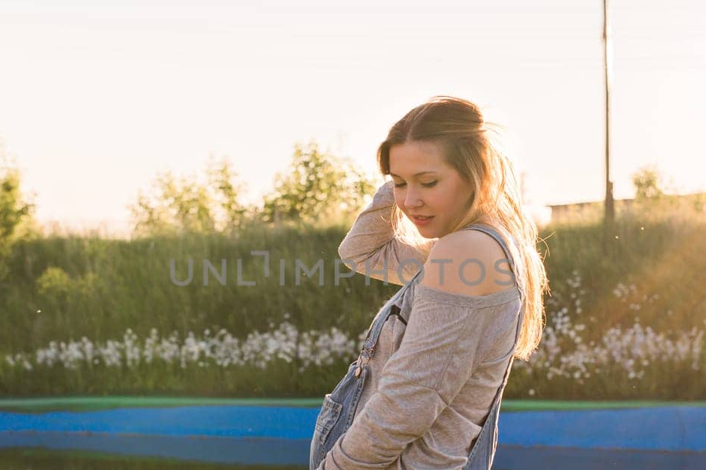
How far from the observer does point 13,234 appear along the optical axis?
12771mm

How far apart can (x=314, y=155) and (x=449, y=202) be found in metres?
12.4

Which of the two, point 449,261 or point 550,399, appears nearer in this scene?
point 449,261

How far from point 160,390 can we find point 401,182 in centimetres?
907

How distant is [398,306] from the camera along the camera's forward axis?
1643 millimetres

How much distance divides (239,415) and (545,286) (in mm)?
7133

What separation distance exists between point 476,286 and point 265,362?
28.7ft

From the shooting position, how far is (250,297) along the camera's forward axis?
36.2ft

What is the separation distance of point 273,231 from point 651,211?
4.37m

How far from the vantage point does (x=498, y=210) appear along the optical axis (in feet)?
5.46

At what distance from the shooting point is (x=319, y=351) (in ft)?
33.0

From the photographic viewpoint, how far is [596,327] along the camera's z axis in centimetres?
988

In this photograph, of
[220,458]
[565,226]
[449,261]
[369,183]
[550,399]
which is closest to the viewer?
[449,261]

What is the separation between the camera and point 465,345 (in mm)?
1527

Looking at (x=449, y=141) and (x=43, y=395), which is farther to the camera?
(x=43, y=395)

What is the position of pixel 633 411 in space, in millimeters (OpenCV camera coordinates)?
(2274, 1430, 8018)

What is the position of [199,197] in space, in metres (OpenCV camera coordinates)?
(-2.34, -0.57, 15.12)

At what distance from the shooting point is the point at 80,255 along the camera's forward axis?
12.6m

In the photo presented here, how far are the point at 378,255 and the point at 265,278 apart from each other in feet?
29.8

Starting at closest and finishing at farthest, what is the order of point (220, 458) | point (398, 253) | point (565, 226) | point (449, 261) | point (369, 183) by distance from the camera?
point (449, 261), point (398, 253), point (220, 458), point (565, 226), point (369, 183)

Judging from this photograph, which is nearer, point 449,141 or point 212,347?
point 449,141

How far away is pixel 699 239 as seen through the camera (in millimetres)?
10436

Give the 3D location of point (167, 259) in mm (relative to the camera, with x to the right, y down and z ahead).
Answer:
(-2234, 299, 11913)
